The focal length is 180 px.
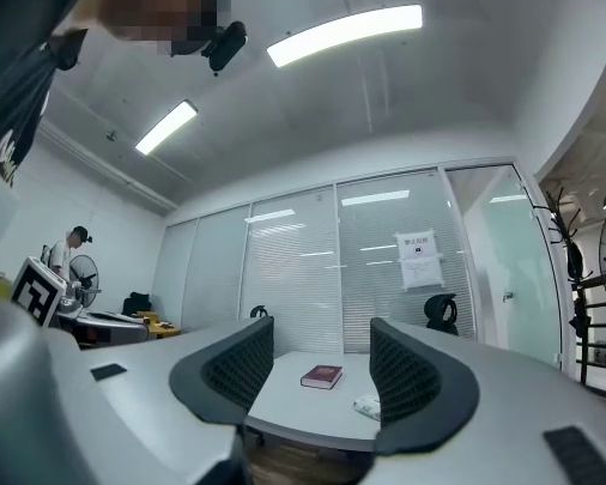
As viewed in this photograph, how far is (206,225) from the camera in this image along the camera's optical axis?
2.529 meters

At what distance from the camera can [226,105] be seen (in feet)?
7.055

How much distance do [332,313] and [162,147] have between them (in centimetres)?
390.2

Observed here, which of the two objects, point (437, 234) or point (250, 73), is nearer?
point (437, 234)

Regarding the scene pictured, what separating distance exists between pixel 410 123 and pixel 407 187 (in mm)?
930

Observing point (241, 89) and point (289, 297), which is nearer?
point (289, 297)

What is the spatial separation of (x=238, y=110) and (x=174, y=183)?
90.87 inches

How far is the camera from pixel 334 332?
1.401 metres

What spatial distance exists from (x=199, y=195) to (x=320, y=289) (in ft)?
8.723

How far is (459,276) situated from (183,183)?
4.589m

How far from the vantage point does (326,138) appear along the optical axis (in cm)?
210.5

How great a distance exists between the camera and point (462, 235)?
46.22 inches

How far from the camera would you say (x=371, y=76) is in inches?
63.60

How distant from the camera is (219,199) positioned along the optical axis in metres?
2.590

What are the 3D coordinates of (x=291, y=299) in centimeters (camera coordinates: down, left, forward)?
(52.9, 10.8, 164.2)

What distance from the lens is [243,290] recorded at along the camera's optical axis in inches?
74.64

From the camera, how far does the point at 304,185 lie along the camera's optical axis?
2.000m

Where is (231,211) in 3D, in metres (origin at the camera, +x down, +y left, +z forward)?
(-0.416, 0.973, 2.386)

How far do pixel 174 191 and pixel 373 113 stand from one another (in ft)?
13.363

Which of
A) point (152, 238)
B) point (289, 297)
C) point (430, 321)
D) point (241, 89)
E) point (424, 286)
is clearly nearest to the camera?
point (430, 321)

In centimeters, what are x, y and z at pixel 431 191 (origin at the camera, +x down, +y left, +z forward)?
(-46.9, -118.2, 139.6)

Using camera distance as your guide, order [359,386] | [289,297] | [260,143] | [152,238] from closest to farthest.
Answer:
[359,386] < [289,297] < [260,143] < [152,238]

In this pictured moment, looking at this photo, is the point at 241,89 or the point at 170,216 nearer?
the point at 241,89
